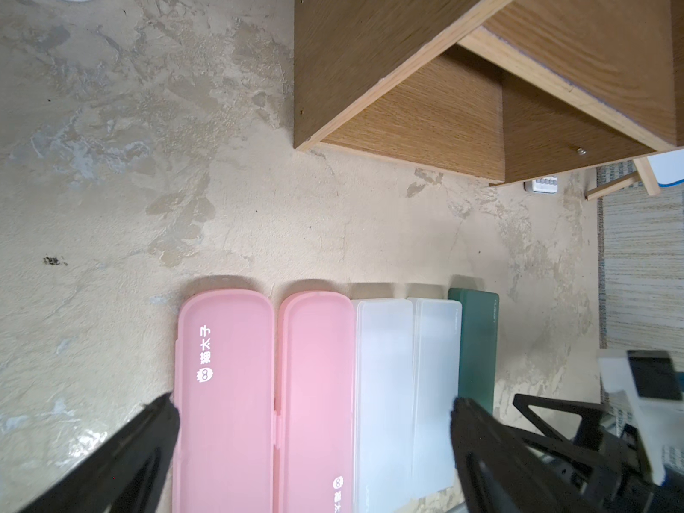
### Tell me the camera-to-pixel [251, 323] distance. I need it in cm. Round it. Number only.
23

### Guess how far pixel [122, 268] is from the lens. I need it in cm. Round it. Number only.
19

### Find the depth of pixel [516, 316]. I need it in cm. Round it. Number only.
47

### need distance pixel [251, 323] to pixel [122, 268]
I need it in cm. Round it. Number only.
10

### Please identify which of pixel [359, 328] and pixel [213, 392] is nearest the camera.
pixel [213, 392]

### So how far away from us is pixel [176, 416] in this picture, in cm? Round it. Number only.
9

